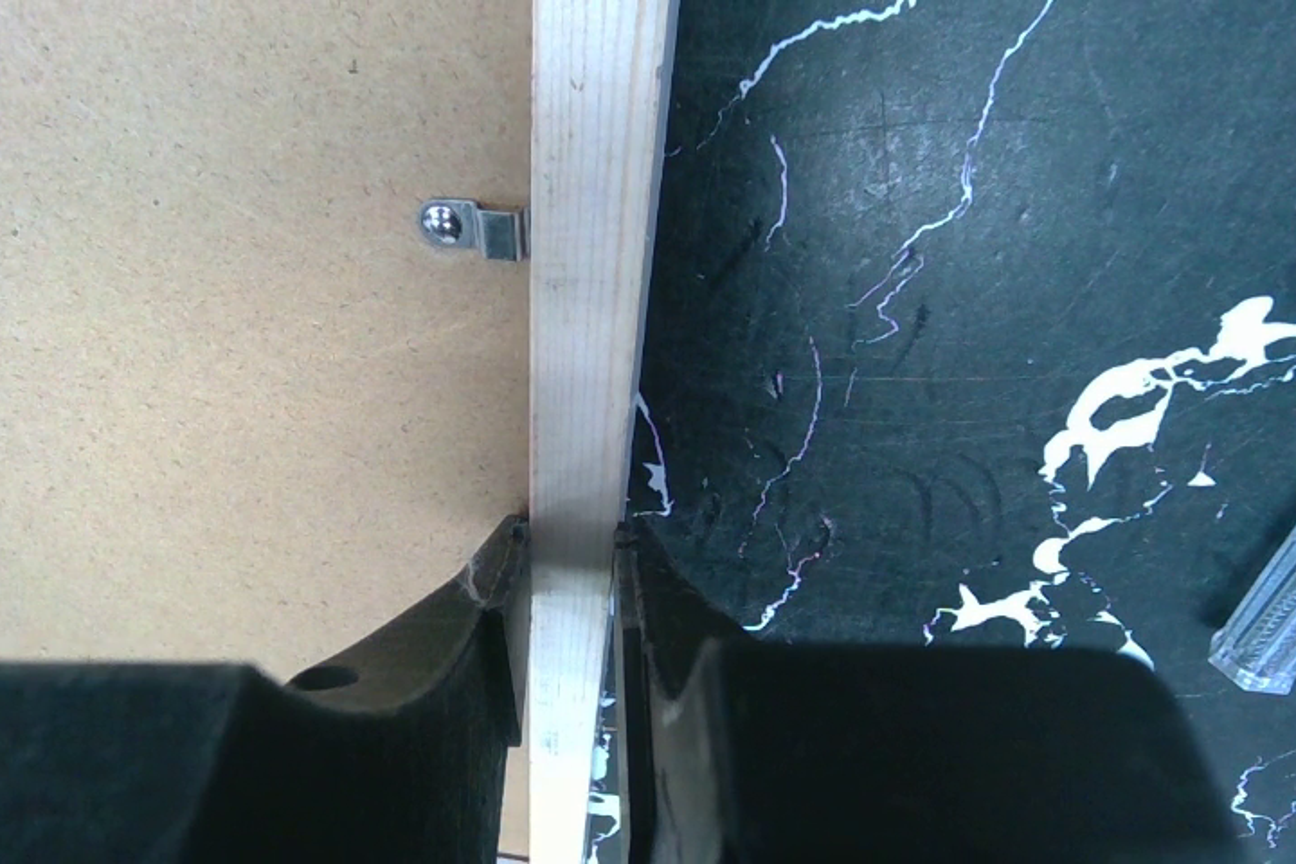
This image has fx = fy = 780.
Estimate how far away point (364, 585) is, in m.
0.181
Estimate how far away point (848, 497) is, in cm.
14.9
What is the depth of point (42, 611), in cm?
19.8
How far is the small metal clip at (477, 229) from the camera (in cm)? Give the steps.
Physical size ≈ 1.7 cm
Endpoints: (420, 218), (526, 239)
Size in pixels = sqrt((526 - 420)^2 + (239 - 218)^2) = 108 px
Depth = focal length * physical size / size in pixels = 780 * 1.7 / 108 = 12.3 cm
